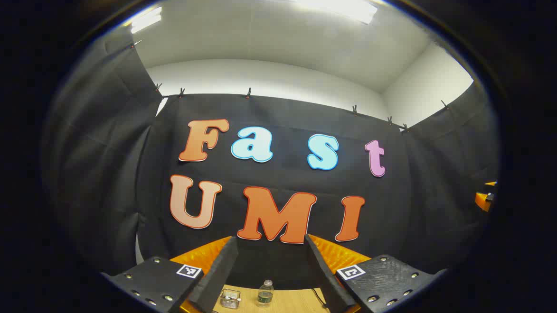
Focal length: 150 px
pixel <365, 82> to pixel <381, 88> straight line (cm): 33
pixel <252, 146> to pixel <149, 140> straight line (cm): 61
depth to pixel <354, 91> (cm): 167
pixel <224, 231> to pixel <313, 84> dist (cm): 180
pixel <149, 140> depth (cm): 63
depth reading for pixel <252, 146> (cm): 70
